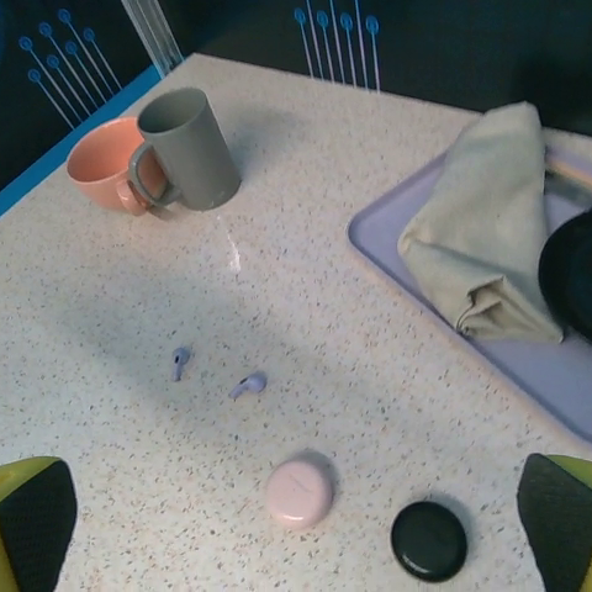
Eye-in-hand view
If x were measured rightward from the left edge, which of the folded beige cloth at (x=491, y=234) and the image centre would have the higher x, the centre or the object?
The object.
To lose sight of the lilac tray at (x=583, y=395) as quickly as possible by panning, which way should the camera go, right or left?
Left.
